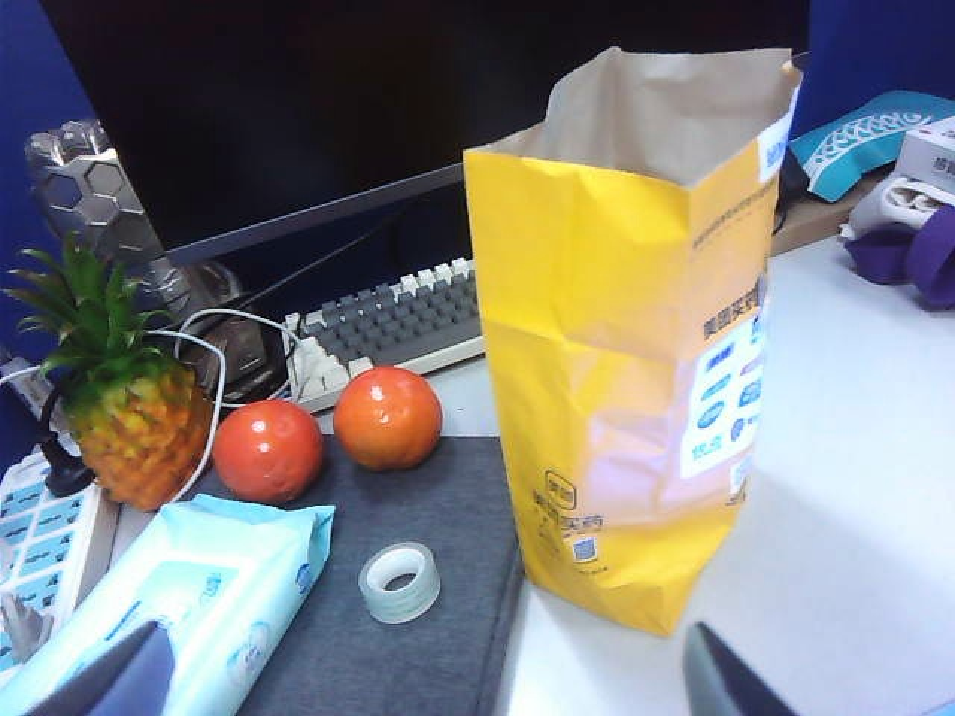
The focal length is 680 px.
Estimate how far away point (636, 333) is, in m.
0.266
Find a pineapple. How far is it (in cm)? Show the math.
Location: (132, 407)
Opposite edges: (61, 262), (175, 491)
Apparent size = sqrt((175 - 61)^2 + (491 - 262)^2) = 256 px
True size ≈ 19.0 cm
Depth = focal length * true size / apparent size = 680 * 19.0 / 256 = 50.5 cm
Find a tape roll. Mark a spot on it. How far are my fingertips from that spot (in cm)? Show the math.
Where the fingertips would meet: at (423, 631), depth ≈ 9.5 cm
Tape roll: at (400, 579), depth ≈ 41.9 cm
Forward = object depth - fingertip depth = 41.9 - 9.5 = 32.4 cm
Right of the fingertips ≈ -4.6 cm
Down from the fingertips ≈ 9.8 cm
Distance = sqrt(forward^2 + right^2 + down^2) = sqrt(32.4^2 + (-4.6)^2 + 9.8^2) = 34.2 cm
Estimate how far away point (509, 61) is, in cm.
56.0
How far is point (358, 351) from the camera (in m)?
0.644
